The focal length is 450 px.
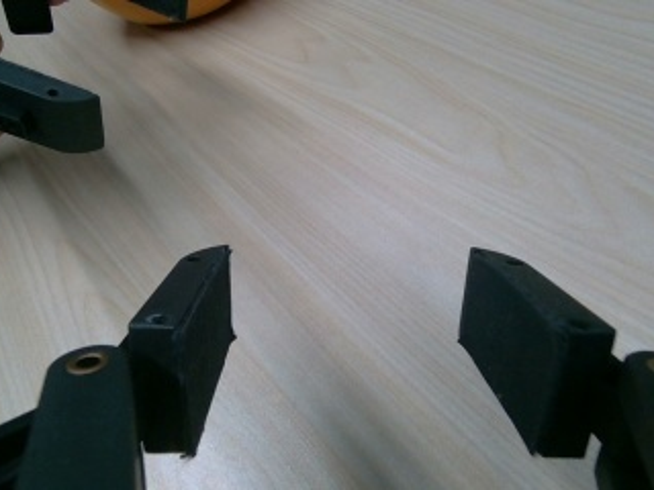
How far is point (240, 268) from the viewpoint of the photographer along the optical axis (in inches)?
7.05

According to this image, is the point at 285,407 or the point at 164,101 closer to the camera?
the point at 285,407

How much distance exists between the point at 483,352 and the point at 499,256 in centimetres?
2.0

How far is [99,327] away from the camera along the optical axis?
171 millimetres

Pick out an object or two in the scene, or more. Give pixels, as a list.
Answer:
- toy [162,9]

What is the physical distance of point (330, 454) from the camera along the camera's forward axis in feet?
0.44

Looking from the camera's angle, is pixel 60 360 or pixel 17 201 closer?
pixel 60 360

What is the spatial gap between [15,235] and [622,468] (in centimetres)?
24.2

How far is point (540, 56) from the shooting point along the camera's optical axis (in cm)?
23.4

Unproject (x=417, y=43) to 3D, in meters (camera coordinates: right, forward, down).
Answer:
(0.051, 0.255, -0.114)

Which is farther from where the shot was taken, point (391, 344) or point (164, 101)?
point (164, 101)

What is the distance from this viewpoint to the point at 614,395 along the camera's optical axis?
68 millimetres

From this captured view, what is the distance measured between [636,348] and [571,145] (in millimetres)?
92

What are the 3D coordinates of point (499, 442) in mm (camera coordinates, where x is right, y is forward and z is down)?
(50, 132, 58)

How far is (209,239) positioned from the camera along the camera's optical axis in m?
0.19

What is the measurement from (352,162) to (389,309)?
77 mm

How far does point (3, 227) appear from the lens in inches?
8.31

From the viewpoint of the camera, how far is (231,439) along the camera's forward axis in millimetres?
140
